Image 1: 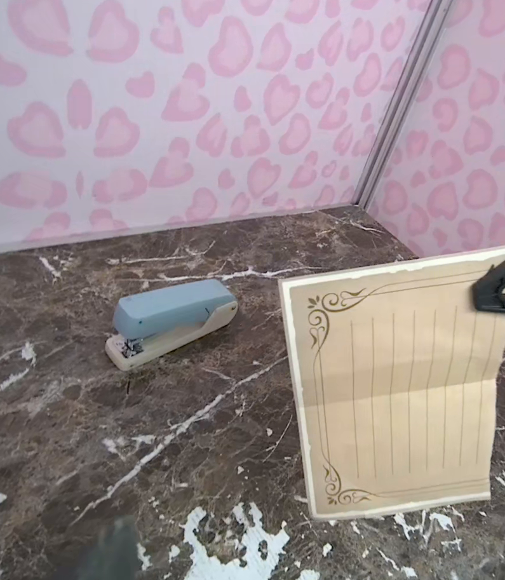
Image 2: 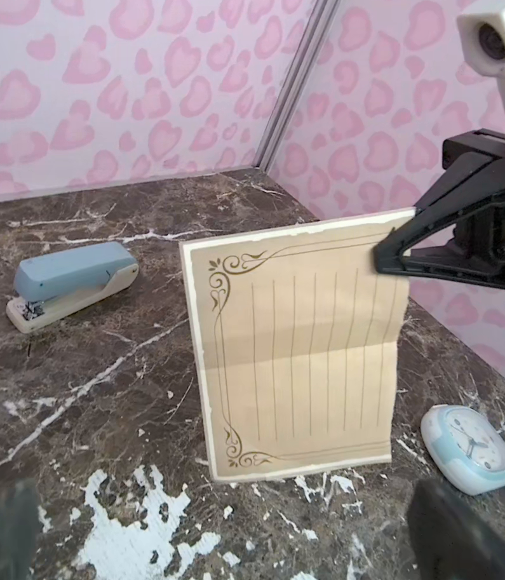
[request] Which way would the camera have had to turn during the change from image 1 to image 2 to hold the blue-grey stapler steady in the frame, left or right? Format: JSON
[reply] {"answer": "left"}
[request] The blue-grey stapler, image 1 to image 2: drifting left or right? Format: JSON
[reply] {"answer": "left"}
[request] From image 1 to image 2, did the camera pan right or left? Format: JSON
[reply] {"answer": "right"}
